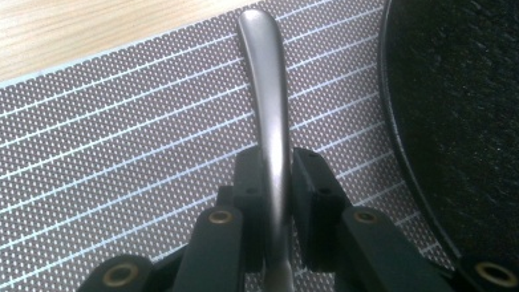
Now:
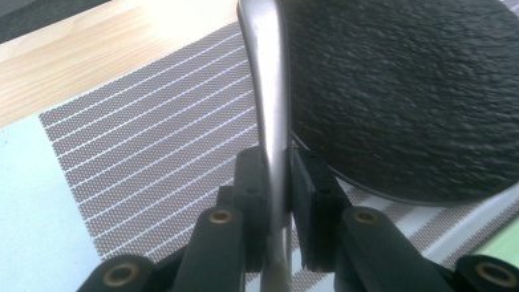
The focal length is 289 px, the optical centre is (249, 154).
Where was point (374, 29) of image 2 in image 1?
out of view
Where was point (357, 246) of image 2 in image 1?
on the gripper
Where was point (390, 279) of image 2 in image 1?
on the gripper
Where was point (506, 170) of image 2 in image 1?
out of view
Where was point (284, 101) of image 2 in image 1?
moved
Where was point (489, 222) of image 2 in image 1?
out of view
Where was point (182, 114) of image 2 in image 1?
[213, 135]
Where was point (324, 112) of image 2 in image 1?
[487, 178]
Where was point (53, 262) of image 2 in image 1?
out of view
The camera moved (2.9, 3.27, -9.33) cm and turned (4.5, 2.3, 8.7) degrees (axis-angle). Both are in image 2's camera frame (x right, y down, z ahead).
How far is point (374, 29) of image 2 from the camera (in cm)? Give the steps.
Same point in image 1: out of view, so can't triangulate
Depth ~ 22.4 cm
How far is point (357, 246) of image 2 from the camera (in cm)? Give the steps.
Same point in image 1: it moves with the camera, so can't triangulate
Depth ~ 6.2 cm
